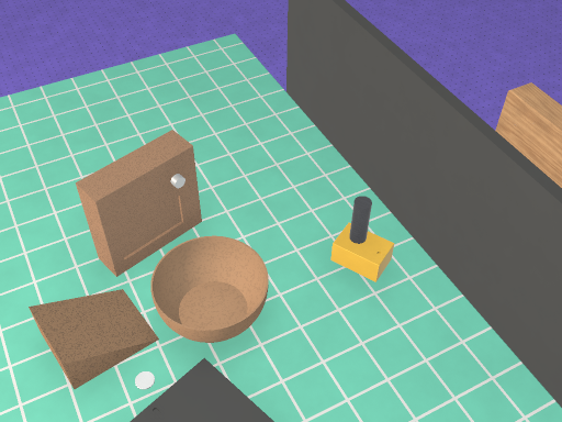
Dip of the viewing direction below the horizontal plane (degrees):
47 degrees
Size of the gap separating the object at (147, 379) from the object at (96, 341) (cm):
3 centimetres
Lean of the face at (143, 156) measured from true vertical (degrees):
90 degrees
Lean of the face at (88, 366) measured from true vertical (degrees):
0 degrees
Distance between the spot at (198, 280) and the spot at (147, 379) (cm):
15 centimetres
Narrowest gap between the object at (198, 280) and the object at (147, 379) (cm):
5 centimetres
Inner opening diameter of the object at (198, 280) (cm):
14 centimetres
